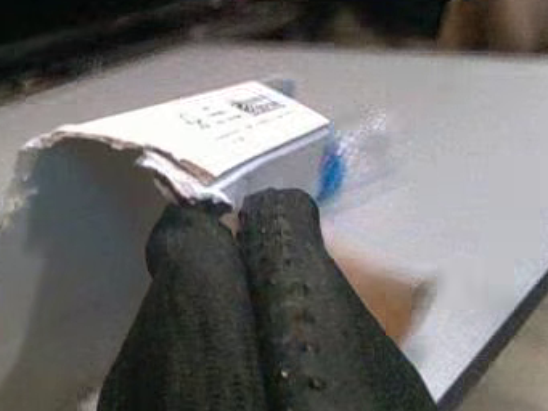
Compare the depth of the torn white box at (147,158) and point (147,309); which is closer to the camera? Point (147,309), it seems.
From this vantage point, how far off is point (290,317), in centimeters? It's 6.8 centimeters away.
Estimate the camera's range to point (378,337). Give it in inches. About 2.8 inches from the camera.
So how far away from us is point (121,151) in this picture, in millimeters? I'd say 114 millimeters.
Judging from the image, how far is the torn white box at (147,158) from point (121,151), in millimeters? They're about 6 millimeters apart.
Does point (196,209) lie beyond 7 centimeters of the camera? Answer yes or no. yes
